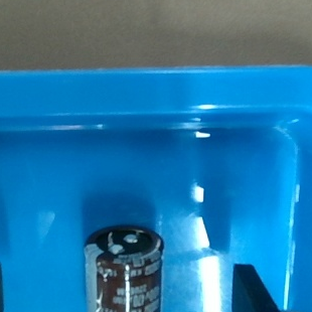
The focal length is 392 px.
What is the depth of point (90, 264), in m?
0.14
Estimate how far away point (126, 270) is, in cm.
13.6
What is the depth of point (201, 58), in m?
0.15
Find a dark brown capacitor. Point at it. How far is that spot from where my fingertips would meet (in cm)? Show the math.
Where the fingertips would meet: at (117, 285), depth ≈ 16.4 cm
Dark brown capacitor: at (125, 295), depth ≈ 13.7 cm
Ahead = object depth − fingertip depth = 13.7 − 16.4 = -2.7 cm
Right of the fingertips ≈ 0.4 cm
Down from the fingertips ≈ -0.7 cm
Total distance = √(ahead² + right² + down²) = √((-2.7)² + 0.4² + (-0.7)²) = 2.8 cm
